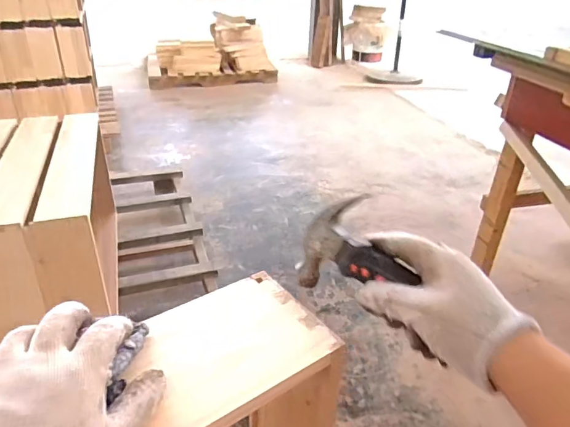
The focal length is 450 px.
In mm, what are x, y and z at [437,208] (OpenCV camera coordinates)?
(766, -23, 2273)

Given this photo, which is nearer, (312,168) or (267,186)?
(267,186)

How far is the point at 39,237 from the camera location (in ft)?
2.923

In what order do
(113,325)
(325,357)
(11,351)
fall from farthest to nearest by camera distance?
(325,357)
(113,325)
(11,351)

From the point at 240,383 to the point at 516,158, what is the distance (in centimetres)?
93.8

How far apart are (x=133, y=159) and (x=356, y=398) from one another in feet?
6.346

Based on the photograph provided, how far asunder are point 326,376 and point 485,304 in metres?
0.144

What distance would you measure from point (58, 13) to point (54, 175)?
1696 millimetres

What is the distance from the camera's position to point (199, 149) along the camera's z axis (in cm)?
280.1

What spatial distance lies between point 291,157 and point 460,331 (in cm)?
239.9

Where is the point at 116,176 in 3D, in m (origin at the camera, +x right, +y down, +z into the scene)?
(-0.791, -0.175, 2.115)

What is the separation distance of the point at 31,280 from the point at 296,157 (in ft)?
6.231

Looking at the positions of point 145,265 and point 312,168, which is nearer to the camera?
point 145,265

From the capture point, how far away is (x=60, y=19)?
2.323 m

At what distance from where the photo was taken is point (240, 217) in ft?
6.534

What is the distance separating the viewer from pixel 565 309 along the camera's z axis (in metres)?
1.510

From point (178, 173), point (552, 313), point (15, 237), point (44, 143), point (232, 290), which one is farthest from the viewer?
point (178, 173)

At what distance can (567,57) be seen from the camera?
32.13 inches

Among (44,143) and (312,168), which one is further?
(312,168)

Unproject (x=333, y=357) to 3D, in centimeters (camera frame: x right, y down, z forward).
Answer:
(3.8, 11.4, 35.8)

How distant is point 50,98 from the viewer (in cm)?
244.3

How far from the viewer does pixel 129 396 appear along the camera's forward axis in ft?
0.923

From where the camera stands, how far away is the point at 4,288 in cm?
91.2
